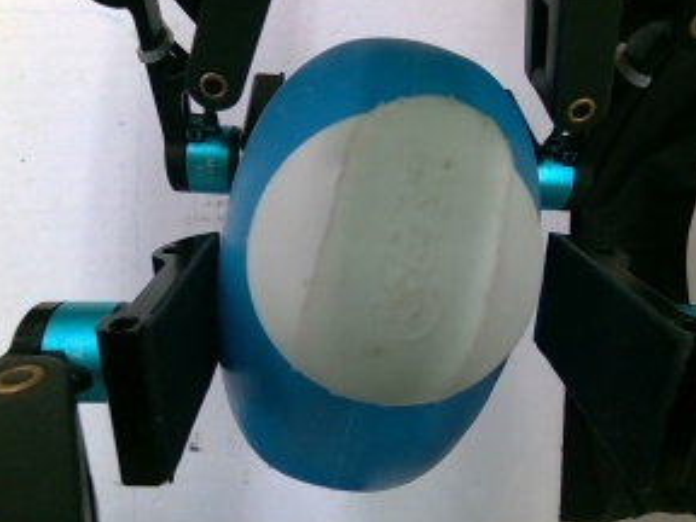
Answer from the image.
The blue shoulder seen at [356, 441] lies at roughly 10 centimeters from the camera.
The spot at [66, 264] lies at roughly 35 centimeters from the camera.
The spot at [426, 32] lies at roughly 36 centimeters from the camera.
